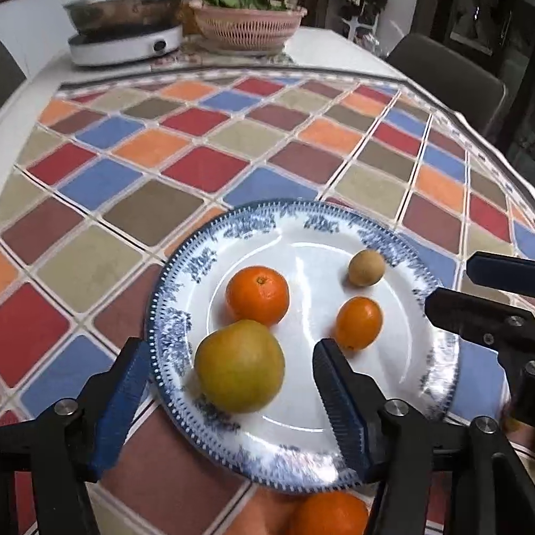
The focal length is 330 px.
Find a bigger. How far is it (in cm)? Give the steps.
Pixel: (257, 294)
Opposite edges: (226, 288), (289, 301)
Size in the image = √((289 - 226)² + (301 - 288)²) = 64 px
Real size ≈ 4.0 cm
Distance = focal length · real size / size in the image = 330 · 4.0 / 64 = 20.6 cm
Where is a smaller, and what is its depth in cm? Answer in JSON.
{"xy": [358, 323], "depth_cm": 18.7}
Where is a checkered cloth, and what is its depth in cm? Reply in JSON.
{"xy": [139, 176], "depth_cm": 30.8}
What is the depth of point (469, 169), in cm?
36.5
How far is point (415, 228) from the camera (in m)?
0.278
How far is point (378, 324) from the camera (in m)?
0.188
